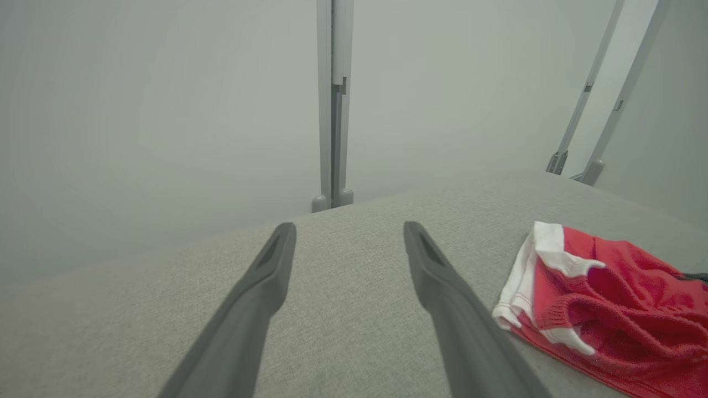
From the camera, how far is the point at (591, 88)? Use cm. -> 96.5 centimeters.
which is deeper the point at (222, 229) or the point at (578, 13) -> The point at (578, 13).
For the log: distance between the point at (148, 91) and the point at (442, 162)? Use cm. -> 71.1 centimeters.
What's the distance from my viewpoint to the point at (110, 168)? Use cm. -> 43.3 centimeters.
